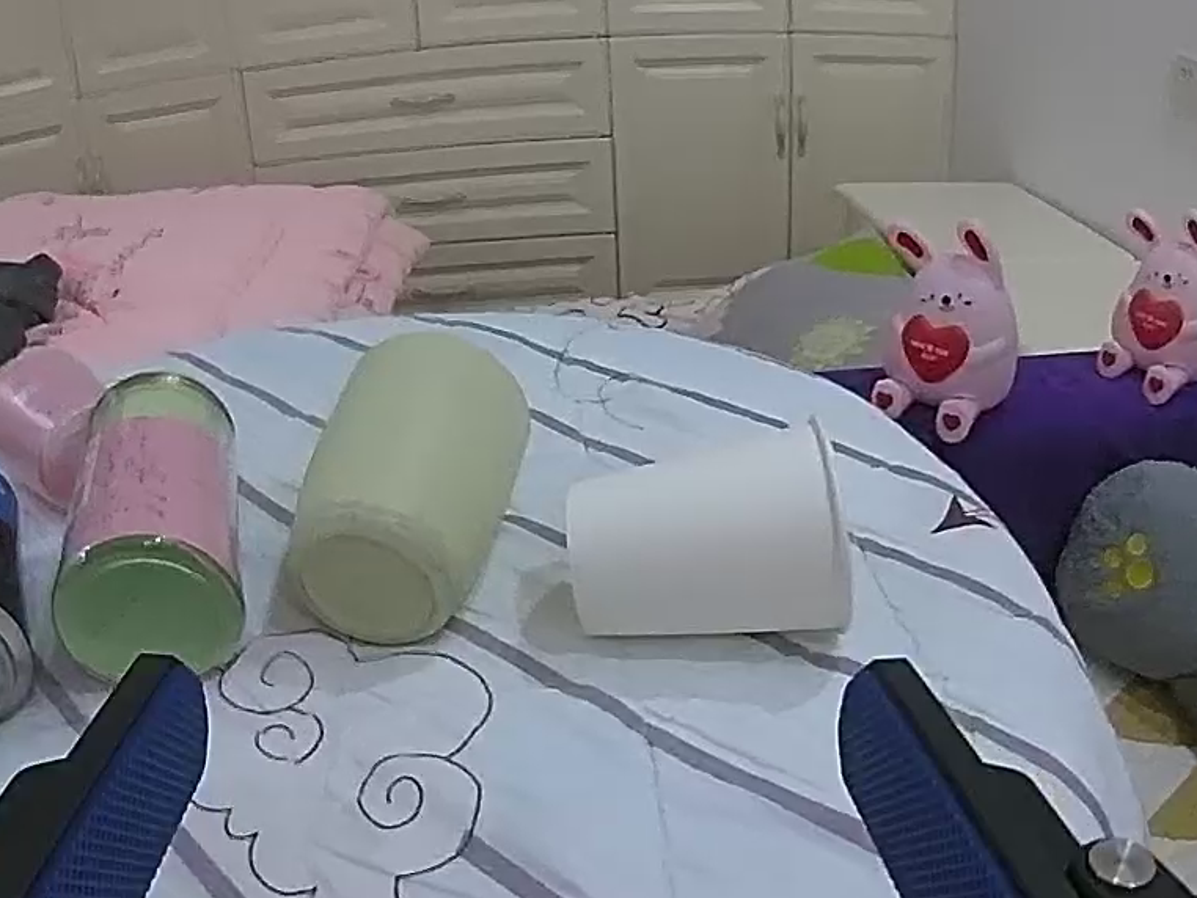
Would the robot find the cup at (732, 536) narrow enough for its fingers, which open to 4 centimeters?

No

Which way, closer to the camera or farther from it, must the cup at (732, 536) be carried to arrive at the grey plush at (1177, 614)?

Farther

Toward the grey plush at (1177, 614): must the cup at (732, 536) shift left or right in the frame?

Right

